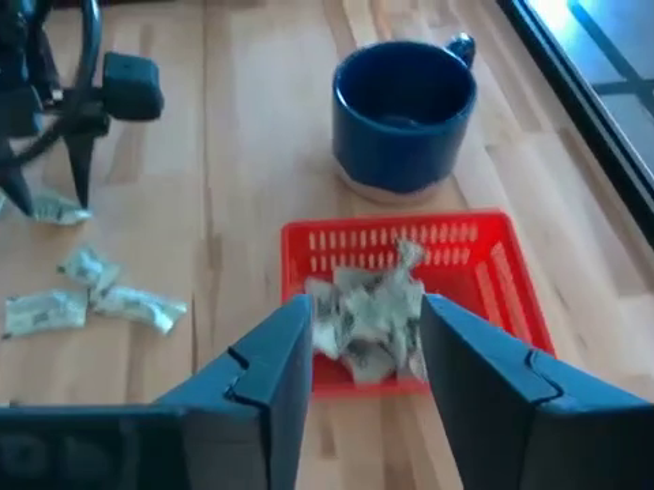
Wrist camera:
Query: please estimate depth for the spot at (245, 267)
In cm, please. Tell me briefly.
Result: 33.9 centimeters from the camera.
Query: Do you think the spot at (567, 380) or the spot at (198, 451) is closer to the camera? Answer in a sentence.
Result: It's the spot at (198, 451).
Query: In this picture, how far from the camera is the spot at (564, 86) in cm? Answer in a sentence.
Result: Its depth is about 43.0 centimeters.
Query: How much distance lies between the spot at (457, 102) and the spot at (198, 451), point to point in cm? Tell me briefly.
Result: Around 35.2 centimeters.
